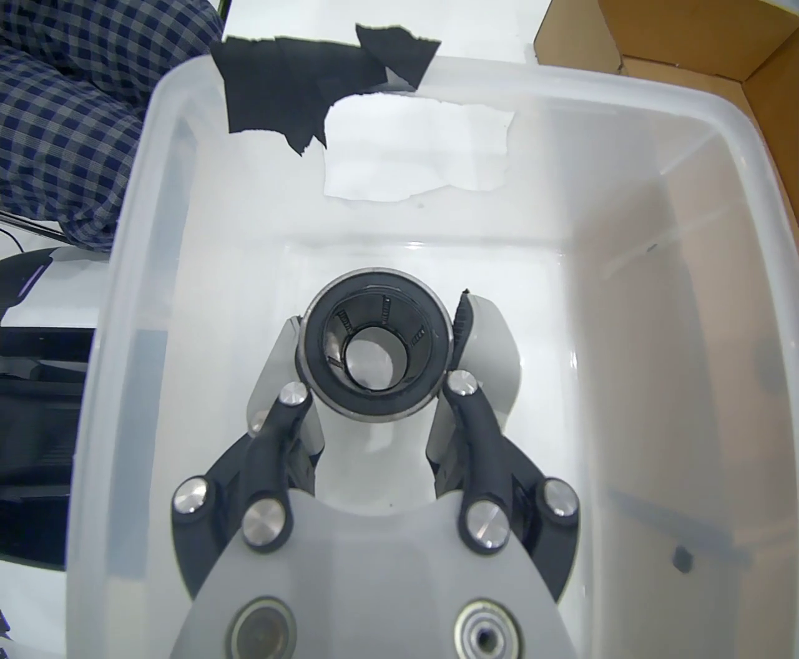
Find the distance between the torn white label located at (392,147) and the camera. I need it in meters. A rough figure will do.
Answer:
Approx. 0.11 meters.
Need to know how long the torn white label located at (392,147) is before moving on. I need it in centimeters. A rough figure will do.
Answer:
Approx. 7 centimeters.
